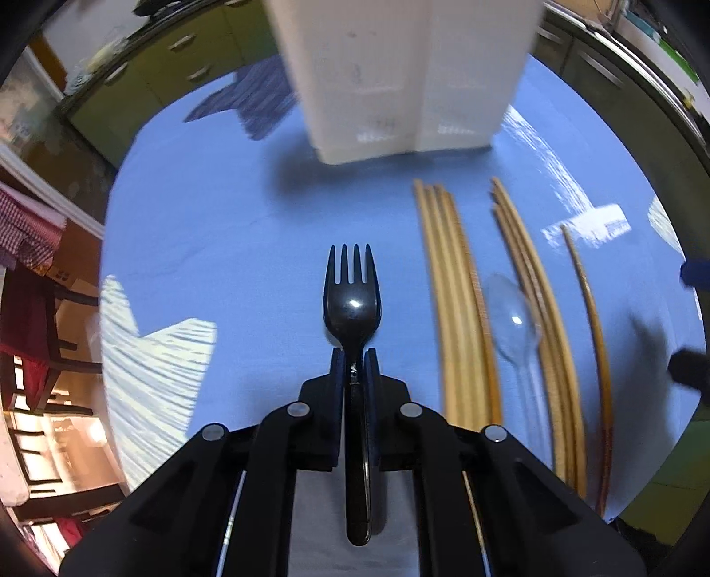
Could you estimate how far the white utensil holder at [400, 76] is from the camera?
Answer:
107 mm
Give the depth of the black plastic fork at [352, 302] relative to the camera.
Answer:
130 mm
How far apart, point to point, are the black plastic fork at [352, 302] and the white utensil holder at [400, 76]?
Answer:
121 mm
